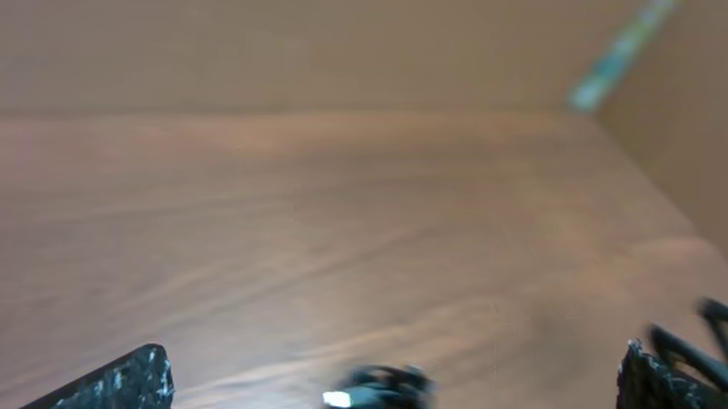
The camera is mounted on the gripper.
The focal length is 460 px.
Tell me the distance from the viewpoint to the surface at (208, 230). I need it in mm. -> 532 millimeters
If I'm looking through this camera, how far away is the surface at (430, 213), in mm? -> 661 millimeters
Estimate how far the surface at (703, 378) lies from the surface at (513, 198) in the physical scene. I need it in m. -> 0.431 meters
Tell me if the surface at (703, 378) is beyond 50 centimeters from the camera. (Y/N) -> N
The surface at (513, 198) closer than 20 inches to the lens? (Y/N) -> N
